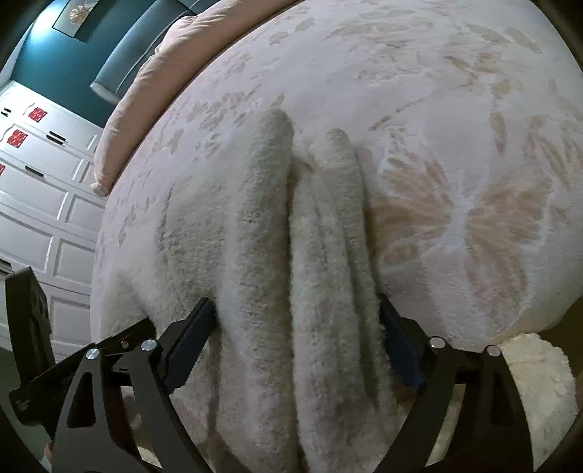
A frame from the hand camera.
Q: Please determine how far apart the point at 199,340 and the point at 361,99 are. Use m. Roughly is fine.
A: Around 0.20 meters.
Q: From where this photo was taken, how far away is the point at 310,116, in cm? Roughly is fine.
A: Around 18 centimeters.
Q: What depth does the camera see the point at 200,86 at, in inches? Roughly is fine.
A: Around 18 inches.
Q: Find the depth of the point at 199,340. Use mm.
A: Around 91 millimeters.
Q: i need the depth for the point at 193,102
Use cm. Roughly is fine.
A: Around 42 centimeters.
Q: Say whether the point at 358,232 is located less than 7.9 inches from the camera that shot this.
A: Yep.
